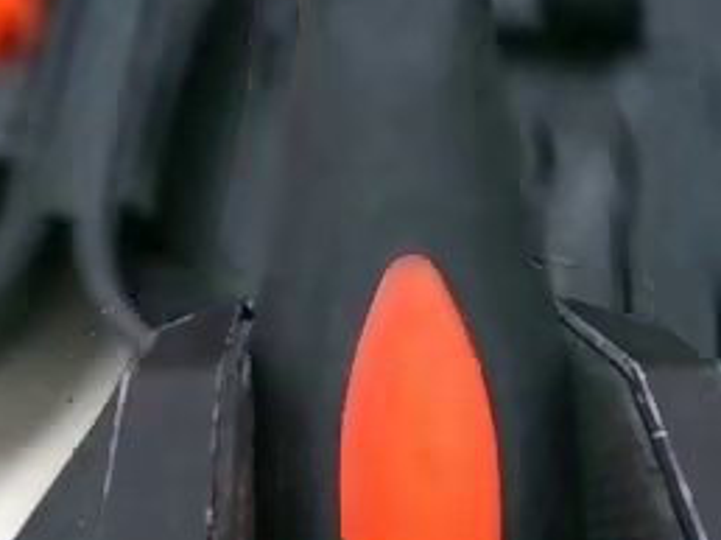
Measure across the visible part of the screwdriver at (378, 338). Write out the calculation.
Real size: about 2.2 cm
Endpoints: (255, 339), (562, 337)
Apparent size = sqrt((562 - 255)^2 + (339 - 337)^2) = 307 px
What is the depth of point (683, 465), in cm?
6.4
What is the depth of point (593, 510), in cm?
7.2
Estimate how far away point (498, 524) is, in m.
0.070
